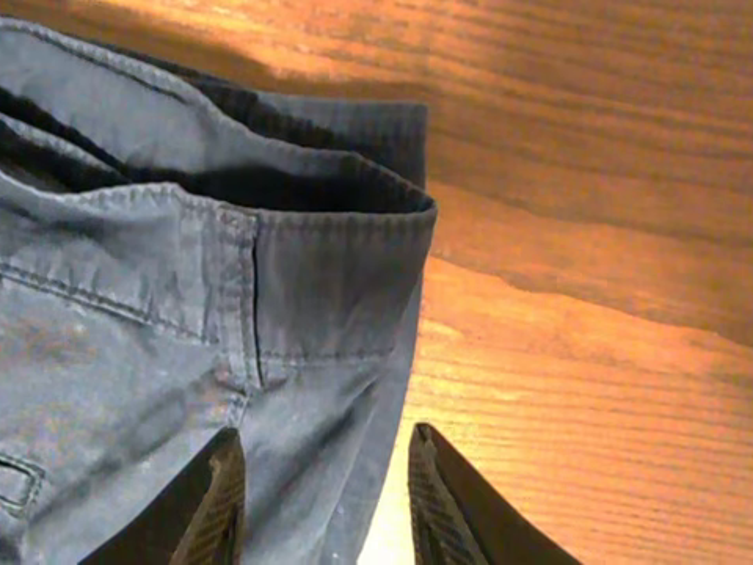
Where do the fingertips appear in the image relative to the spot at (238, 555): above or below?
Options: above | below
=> above
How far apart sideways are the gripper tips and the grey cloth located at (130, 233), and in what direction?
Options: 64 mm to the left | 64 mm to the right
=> 64 mm to the left
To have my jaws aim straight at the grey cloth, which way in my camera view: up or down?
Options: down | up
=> up
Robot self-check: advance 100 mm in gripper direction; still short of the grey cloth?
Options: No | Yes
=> No
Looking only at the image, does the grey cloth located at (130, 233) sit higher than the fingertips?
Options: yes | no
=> yes
